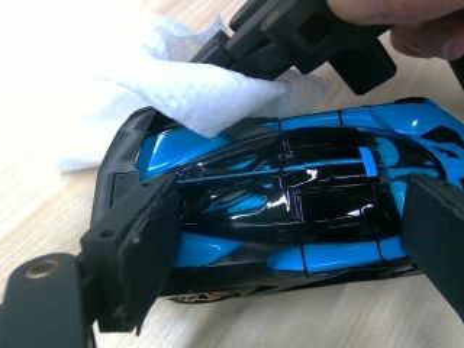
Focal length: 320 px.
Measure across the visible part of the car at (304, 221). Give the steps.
Physical size ~ 6.3 cm
Edge pixels: (301, 117), (307, 286)
Size in pixels = sqrt((307 - 301)**2 + (286 - 117)**2) = 169 px
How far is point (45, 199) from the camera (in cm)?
13.8
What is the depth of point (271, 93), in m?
0.117
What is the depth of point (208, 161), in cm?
10.1
